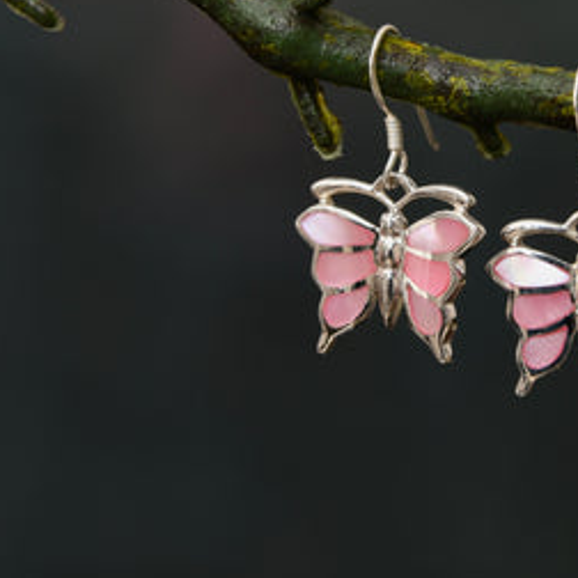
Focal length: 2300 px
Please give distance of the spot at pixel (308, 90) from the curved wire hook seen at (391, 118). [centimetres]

0.9 centimetres

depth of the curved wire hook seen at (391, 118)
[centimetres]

22.6 centimetres

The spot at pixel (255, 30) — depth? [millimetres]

223 millimetres

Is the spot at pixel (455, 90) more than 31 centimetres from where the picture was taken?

No

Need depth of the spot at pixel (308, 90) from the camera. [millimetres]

226 millimetres

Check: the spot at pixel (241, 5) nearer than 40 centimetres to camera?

Yes

